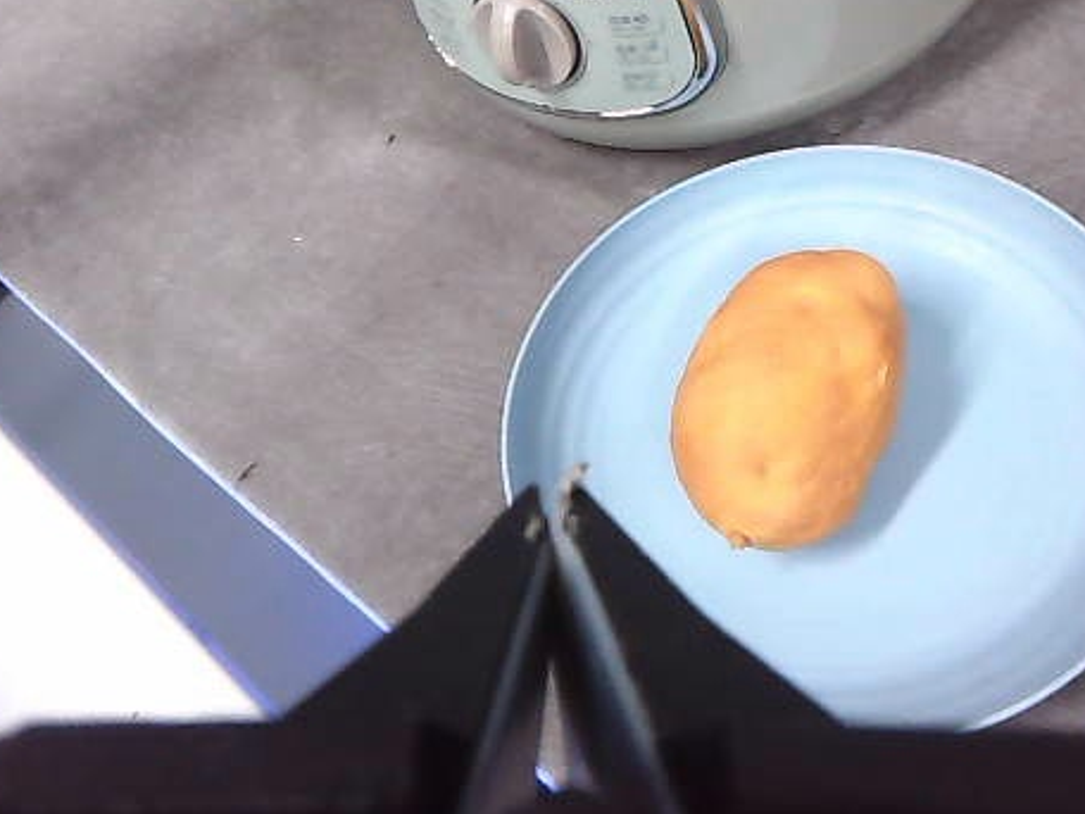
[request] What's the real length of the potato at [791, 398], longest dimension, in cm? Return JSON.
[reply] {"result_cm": 9.3}
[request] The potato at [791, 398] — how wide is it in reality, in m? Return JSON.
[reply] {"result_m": 0.061}
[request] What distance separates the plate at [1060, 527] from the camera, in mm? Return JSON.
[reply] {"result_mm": 308}
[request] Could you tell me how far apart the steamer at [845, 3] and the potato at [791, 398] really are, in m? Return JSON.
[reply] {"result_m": 0.140}
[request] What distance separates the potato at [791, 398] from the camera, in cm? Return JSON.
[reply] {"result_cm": 29.3}
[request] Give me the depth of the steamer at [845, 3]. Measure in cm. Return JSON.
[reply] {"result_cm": 35.1}
